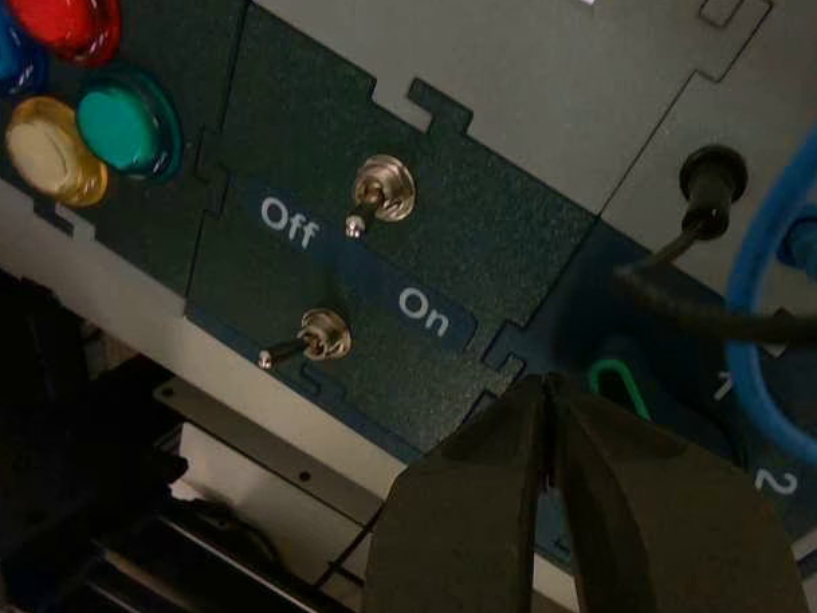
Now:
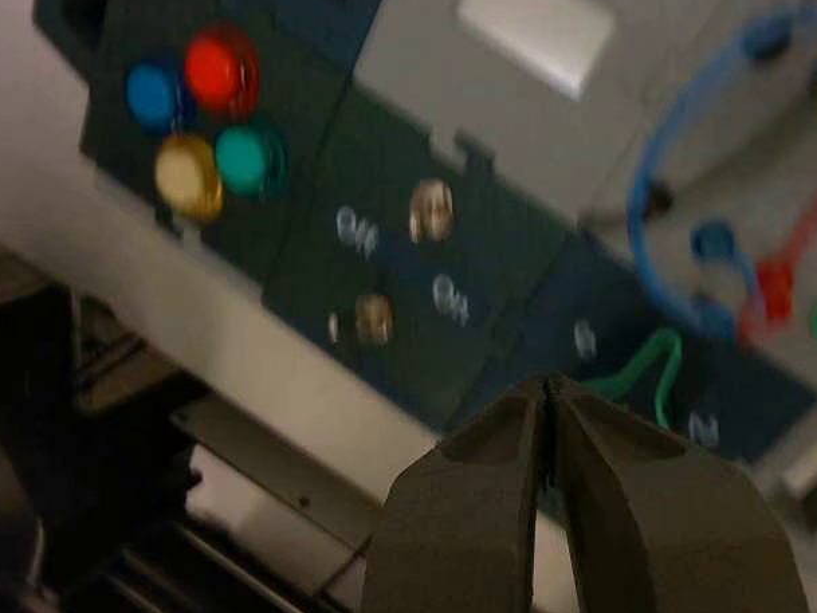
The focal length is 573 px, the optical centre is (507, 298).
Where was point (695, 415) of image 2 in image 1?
[766, 471]
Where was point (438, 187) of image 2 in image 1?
[392, 168]
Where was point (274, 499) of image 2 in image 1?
[272, 475]
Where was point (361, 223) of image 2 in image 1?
[294, 219]
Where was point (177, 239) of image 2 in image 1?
[68, 235]
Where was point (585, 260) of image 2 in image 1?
[611, 267]
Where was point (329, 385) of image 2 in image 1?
hidden
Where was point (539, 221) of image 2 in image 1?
[542, 212]
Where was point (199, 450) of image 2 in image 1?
[188, 428]
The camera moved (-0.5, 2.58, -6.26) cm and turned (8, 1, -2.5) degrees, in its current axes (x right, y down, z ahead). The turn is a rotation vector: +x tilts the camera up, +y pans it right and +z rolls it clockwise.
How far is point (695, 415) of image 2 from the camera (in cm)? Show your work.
Same point in image 1: (766, 471)
Lens distortion: small
With the camera's turn undone = (766, 471) rotated by (-8, -1, 2.5) degrees = (758, 573)
Shift in y = 573 - 415 = 158 px
Pixels from centre = 573 - 298 = 275 px
Depth = (focal length * move down - pixels from centre * move ahead) / shift = (573 * 2.58 - 275 * (-6.26)) / 158 = (1478.34 - (-1721.5)) / 158 = 3199.84 / 158 = 20.3 cm
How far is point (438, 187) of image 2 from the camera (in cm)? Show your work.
Same point in image 1: (392, 168)
Lens distortion: small
With the camera's turn undone = (392, 168) rotated by (-8, -1, 2.5) degrees = (388, 245)
Shift in y = 245 - 187 = 58 px
Pixels from centre = 245 - 298 = -53 px
Depth = (focal length * move down - pixels from centre * move ahead) / shift = (573 * 2.58 - (-53) * (-6.26)) / 58 = (1478.34 - 331.78) / 58 = 1146.56 / 58 = 19.8 cm
